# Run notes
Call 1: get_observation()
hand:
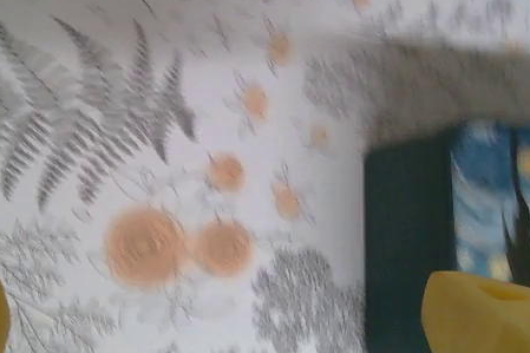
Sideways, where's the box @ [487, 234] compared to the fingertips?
right by 0.113 m
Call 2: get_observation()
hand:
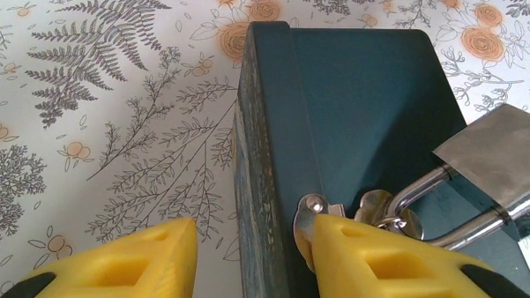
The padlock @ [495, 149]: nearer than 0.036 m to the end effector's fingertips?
no
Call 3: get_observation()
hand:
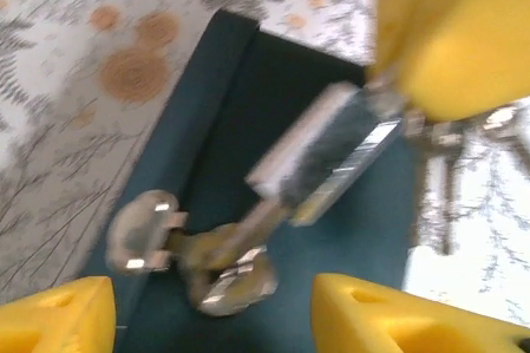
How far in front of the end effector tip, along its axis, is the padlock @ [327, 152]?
0.006 m
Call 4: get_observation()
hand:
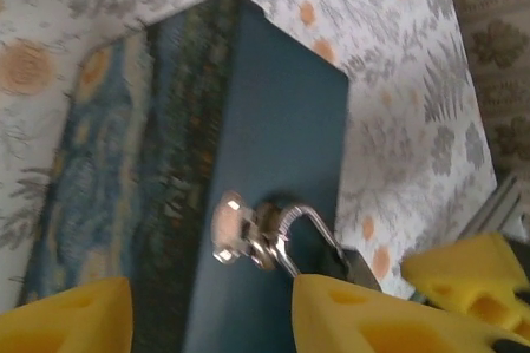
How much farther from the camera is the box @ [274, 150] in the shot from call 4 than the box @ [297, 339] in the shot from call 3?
0.059 m
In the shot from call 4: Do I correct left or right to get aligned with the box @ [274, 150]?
right
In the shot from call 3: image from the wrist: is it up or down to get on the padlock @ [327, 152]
up
